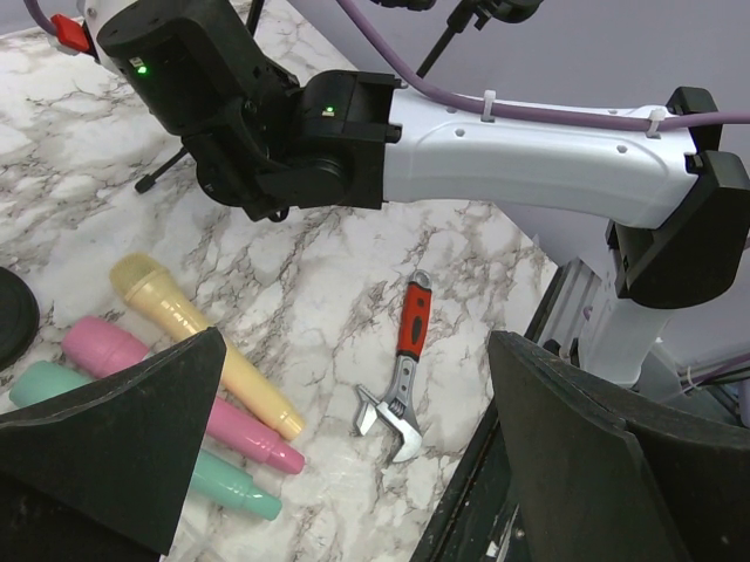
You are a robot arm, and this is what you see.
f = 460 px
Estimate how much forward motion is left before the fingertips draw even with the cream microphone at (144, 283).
Still 18.6 centimeters.
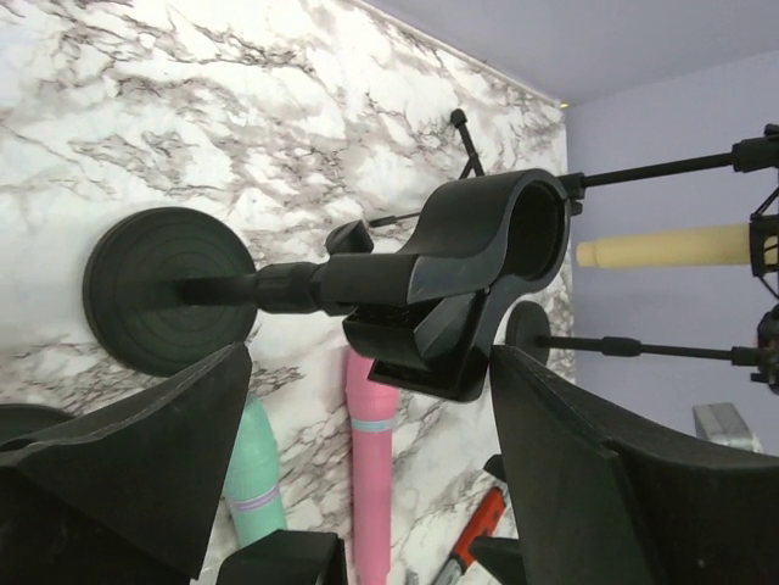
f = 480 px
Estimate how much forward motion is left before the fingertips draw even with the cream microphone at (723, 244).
Still 19.9 centimeters.
